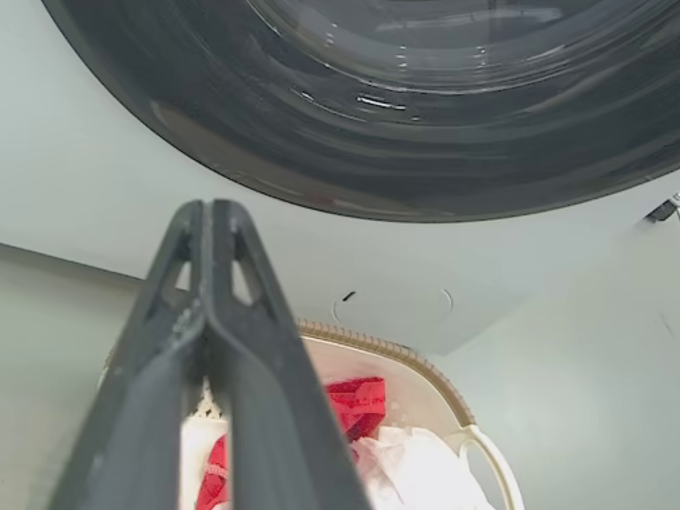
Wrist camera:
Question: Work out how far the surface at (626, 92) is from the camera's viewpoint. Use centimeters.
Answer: 44.4 cm

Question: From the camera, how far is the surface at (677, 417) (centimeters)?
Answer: 103.2 cm

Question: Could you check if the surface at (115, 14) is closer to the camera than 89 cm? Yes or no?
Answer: yes

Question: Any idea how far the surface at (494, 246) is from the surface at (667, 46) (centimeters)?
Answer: 22.3 cm

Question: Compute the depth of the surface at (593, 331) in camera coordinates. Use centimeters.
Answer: 103.3 cm

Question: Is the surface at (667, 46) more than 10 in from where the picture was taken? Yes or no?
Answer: yes

